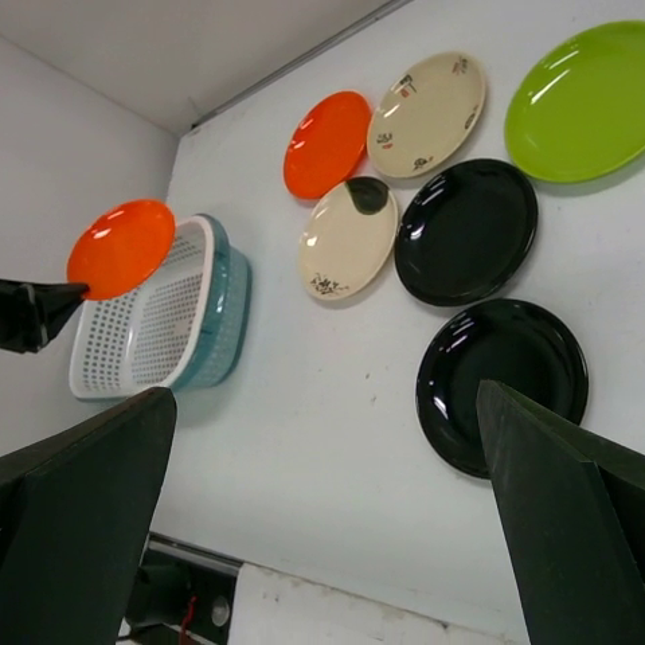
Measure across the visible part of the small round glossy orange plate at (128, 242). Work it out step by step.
Actual size ≈ 13.2 cm
Edges: (87, 284), (165, 206)
Size in the image = √((165 - 87)² + (284 - 206)²) = 110 px
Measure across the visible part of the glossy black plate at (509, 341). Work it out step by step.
Actual size ≈ 14.6 cm
Edges: (423, 425), (573, 336)
Size in the image = √((573 - 423)² + (425 - 336)²) = 174 px
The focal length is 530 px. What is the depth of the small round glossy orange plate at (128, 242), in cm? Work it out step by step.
Distance from the camera = focal length · actual size / size in the image = 530 · 13.2 / 110 = 63.6 cm
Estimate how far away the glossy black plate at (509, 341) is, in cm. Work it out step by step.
Distance from the camera = focal length · actual size / size in the image = 530 · 14.6 / 174 = 44.5 cm
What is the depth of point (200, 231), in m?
0.71
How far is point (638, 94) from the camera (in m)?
0.43
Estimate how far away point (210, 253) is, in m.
0.65
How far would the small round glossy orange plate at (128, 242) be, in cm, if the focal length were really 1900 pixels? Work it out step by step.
Distance from the camera = focal length · actual size / size in the image = 1900 · 13.2 / 110 = 228.0 cm
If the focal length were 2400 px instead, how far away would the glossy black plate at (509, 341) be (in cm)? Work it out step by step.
Distance from the camera = focal length · actual size / size in the image = 2400 · 14.6 / 174 = 201.4 cm
